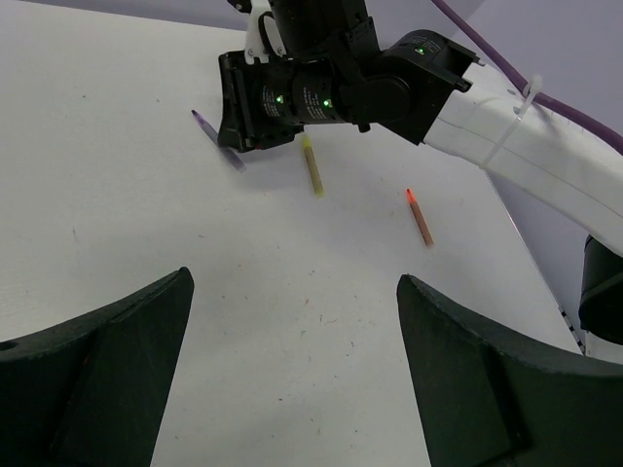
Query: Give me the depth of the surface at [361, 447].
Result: 428 millimeters.
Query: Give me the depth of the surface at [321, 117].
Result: 341 millimeters.
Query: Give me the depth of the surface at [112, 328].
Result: 91 millimeters.
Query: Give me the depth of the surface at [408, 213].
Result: 620 millimeters.
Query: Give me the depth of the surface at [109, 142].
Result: 436 millimeters.
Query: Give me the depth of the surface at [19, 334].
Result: 329 millimeters.
